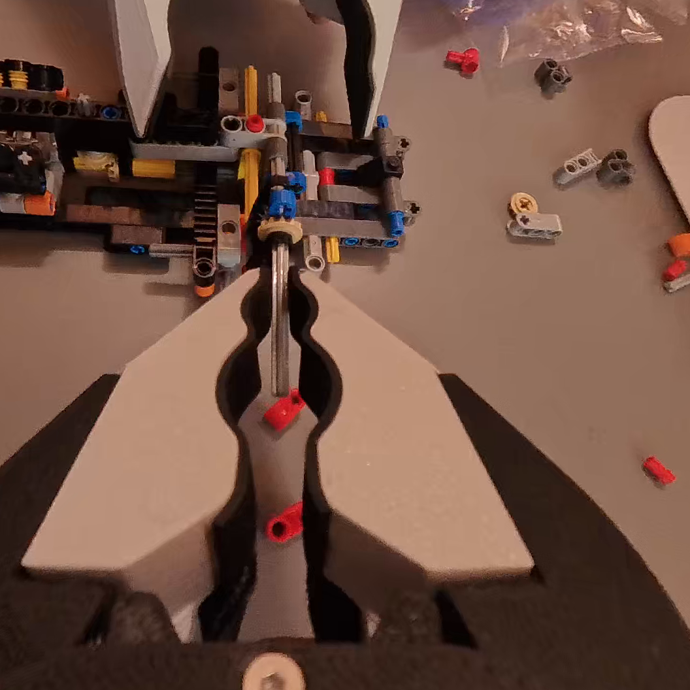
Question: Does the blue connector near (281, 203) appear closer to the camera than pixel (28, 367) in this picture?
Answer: Yep.

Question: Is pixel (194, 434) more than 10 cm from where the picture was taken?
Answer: Nope.

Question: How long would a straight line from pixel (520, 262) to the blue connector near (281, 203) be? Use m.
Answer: 0.130

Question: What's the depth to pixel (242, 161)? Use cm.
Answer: 18.4

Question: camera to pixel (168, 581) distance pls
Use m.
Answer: 0.065

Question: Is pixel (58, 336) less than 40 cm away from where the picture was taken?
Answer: Yep.

